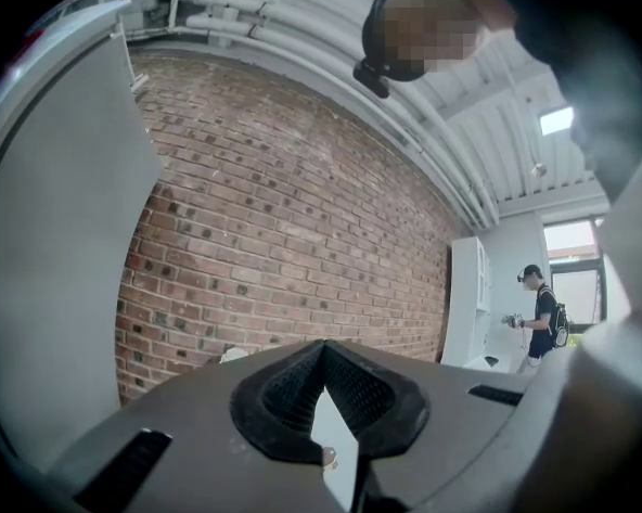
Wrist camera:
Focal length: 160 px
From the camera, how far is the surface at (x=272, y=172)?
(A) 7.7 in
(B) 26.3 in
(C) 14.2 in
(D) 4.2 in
B
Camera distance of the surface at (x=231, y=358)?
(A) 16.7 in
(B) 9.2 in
A
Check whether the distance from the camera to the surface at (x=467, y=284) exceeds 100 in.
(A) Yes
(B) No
B
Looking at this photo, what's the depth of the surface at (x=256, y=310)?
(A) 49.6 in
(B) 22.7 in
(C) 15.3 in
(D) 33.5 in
B
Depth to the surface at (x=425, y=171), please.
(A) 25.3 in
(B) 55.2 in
B
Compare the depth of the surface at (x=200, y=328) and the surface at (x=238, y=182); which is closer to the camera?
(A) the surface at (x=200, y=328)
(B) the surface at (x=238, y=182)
A
